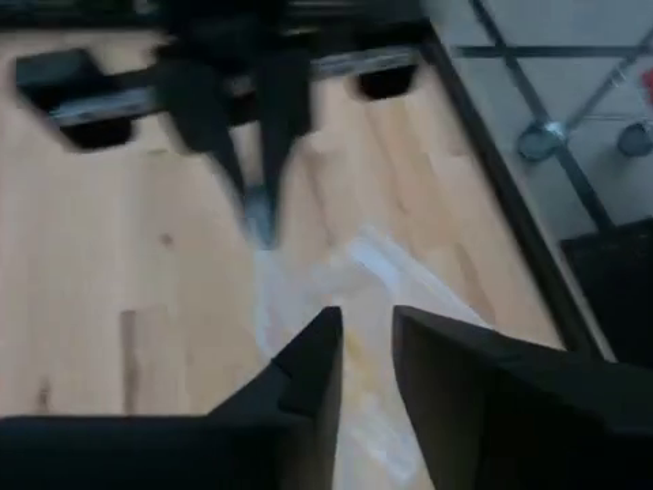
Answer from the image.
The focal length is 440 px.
How far is the spot at (343, 27) from me, looking through this camera?
(A) 11cm (B) 36cm (C) 20cm (D) 65cm
Answer: C
The spot at (532, 357) is how far from the camera?
(A) 26cm (B) 7cm (C) 13cm
Answer: B
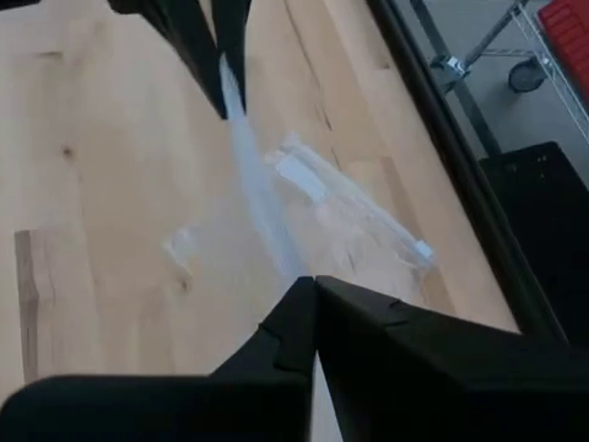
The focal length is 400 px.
How far is the spot at (415, 312) from me, looking through this camera?
(A) 3cm (B) 7cm
Answer: B
The spot at (288, 163) is how far from the camera?
(A) 77cm (B) 51cm (C) 117cm (D) 33cm
Answer: D
